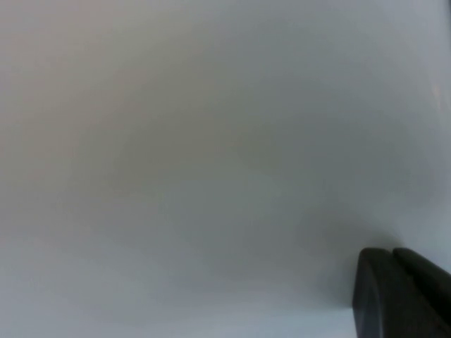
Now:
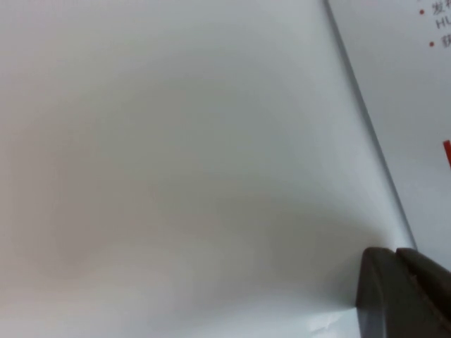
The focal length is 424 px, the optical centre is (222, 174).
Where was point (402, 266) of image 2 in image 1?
on the gripper
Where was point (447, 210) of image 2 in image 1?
out of view
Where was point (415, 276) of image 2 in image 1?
on the gripper
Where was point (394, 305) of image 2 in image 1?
on the gripper
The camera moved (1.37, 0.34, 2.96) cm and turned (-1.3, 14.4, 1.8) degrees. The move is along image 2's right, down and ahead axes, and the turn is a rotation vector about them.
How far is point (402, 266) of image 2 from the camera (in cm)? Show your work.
Same point in image 1: it moves with the camera, so can't triangulate
Depth ≈ 9.9 cm
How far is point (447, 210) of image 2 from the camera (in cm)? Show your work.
Same point in image 1: out of view, so can't triangulate
Depth ≈ 13.1 cm
